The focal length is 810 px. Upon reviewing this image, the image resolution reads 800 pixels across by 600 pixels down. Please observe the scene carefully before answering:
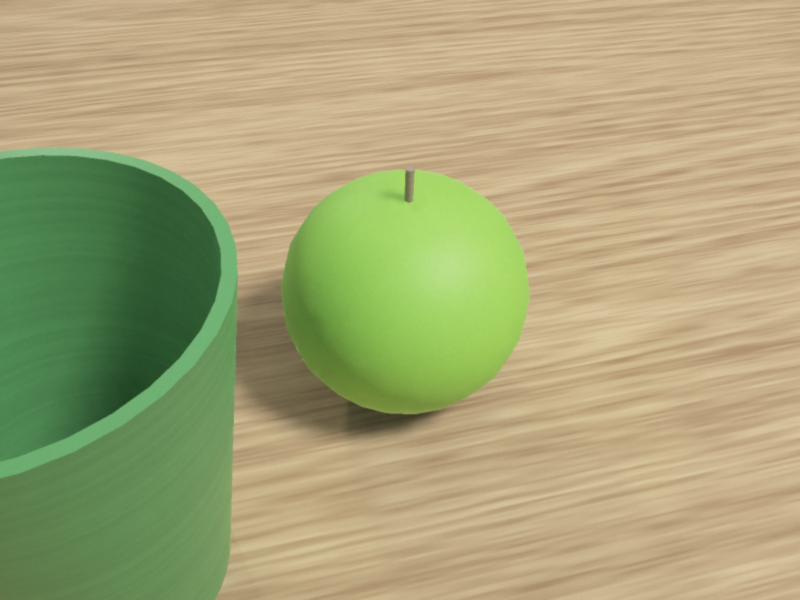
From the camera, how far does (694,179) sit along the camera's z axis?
1.138ft

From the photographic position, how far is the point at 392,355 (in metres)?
0.211

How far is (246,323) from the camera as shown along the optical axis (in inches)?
10.95

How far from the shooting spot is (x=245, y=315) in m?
0.281

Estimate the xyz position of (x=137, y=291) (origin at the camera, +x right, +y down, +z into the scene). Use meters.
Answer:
(-0.063, -0.002, 0.194)

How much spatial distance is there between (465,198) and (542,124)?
167mm

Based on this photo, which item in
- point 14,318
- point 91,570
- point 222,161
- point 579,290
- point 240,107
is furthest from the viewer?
point 240,107

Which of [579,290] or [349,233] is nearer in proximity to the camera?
[349,233]

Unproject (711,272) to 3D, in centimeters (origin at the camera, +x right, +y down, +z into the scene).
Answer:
(11.7, -1.0, 30.4)

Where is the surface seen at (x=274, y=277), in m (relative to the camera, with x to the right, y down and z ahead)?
(-0.046, -0.008, 0.295)

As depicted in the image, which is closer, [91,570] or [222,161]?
[91,570]

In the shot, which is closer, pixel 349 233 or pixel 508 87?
pixel 349 233

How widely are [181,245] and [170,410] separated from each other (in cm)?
5.4

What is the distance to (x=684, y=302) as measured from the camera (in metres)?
0.291

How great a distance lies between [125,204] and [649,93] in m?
0.297

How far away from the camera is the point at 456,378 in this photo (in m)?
0.219

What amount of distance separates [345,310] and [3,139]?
22.8cm

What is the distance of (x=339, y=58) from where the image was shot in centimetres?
41.7

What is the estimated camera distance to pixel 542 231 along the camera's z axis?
31.9 cm

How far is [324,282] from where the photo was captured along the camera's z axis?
0.699 feet

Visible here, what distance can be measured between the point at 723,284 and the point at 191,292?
0.667ft

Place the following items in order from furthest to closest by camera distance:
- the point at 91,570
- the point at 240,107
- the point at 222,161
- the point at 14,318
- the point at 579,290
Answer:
the point at 240,107, the point at 222,161, the point at 579,290, the point at 14,318, the point at 91,570

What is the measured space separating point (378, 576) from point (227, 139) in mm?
218
